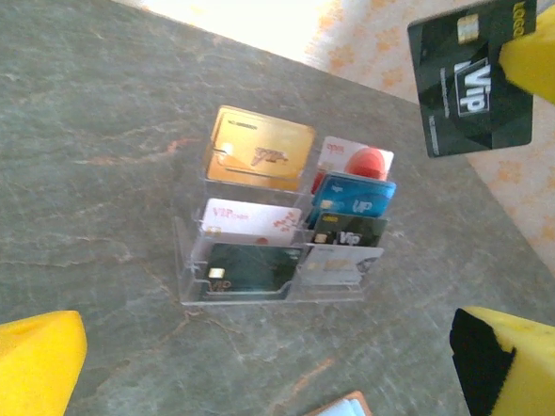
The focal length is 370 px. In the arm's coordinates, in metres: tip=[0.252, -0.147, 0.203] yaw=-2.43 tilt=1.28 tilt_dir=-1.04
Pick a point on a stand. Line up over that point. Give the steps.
Stand: at (285, 232)
Going straight down, the gripper lands: below the image
Error right in the image ≈ 0.092 m
Error up in the image ≈ 0.157 m
Image right, in the arm's axes = (cos(yaw), sin(yaw)) = (cos(-2.43), sin(-2.43)) = (-0.757, -0.653)
Image up, in the arm's axes = (-sin(yaw), cos(yaw)) = (0.653, -0.757)
Move = error right × image right + error up × image up = 0.092 × (-0.757, -0.653) + 0.157 × (0.653, -0.757) = (0.033, -0.179) m
Goal = tip + move = (0.252, -0.147) + (0.033, -0.179) = (0.285, -0.326) m
Distance to move = √(0.033² + (-0.179)²) = 0.182 m
Lined up already (within 0.02 m)? 0.182 ≥ 0.02, so no
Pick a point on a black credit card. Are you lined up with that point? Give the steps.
Black credit card: at (473, 72)
Going straight down, the gripper lands: below the image
Error right in the image ≈ 0.095 m
Error up in the image ≈ 0.133 m
Image right, in the arm's axes = (cos(yaw), sin(yaw)) = (cos(-2.43), sin(-2.43)) = (-0.757, -0.653)
Image up, in the arm's axes = (-sin(yaw), cos(yaw)) = (0.653, -0.757)
Move = error right × image right + error up × image up = 0.095 × (-0.757, -0.653) + 0.133 × (0.653, -0.757) = (0.015, -0.163) m
Goal = tip + move = (0.252, -0.147) + (0.015, -0.163) = (0.267, -0.310) m
Distance to move = √(0.015² + (-0.163)²) = 0.164 m
Lined up (within 0.02 m)? 0.164 ≥ 0.02, so no
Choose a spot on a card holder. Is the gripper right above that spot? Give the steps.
Card holder: at (287, 282)
Going straight down, the gripper lands: below the image
Error right in the image ≈ 0.112 m
Error up in the image ≈ 0.132 m
Image right, in the arm's axes = (cos(yaw), sin(yaw)) = (cos(-2.43), sin(-2.43)) = (-0.757, -0.653)
Image up, in the arm's axes = (-sin(yaw), cos(yaw)) = (0.653, -0.757)
Move = error right × image right + error up × image up = 0.112 × (-0.757, -0.653) + 0.132 × (0.653, -0.757) = (0.001, -0.173) m
Goal = tip + move = (0.252, -0.147) + (0.001, -0.173) = (0.253, -0.320) m
Distance to move = √(0.001² + (-0.173)²) = 0.173 m
Lined up (within 0.02 m)? 0.173 ≥ 0.02, so no
